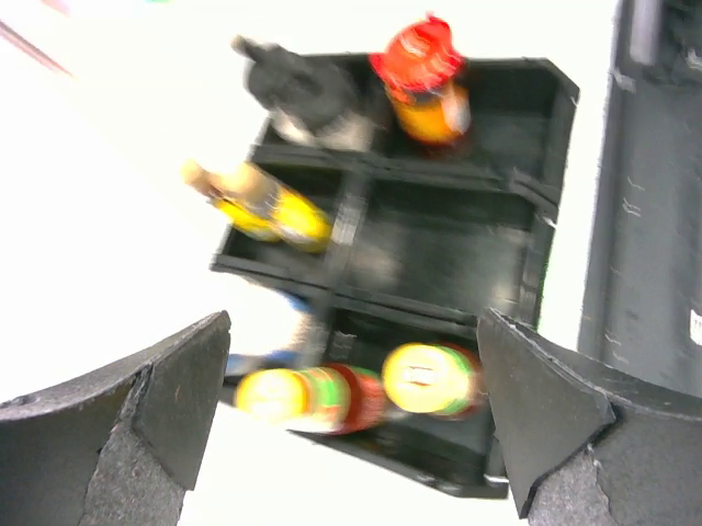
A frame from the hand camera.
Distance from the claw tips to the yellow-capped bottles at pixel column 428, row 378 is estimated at 85 mm.
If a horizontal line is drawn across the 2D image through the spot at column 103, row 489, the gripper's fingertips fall above it.
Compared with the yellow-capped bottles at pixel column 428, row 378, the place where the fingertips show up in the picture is higher.
